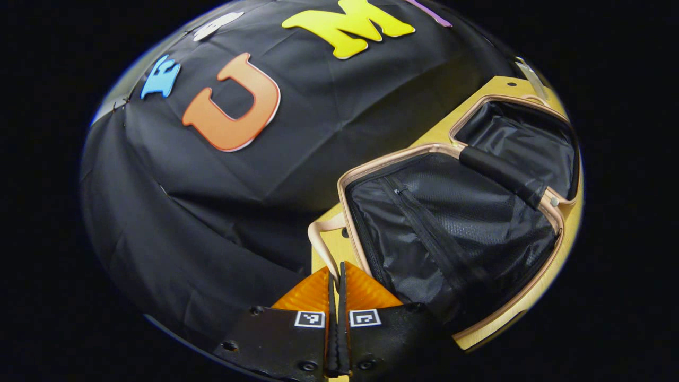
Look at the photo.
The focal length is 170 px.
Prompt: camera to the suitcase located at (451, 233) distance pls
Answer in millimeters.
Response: 173

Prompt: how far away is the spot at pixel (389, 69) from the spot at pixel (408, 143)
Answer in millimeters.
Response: 244

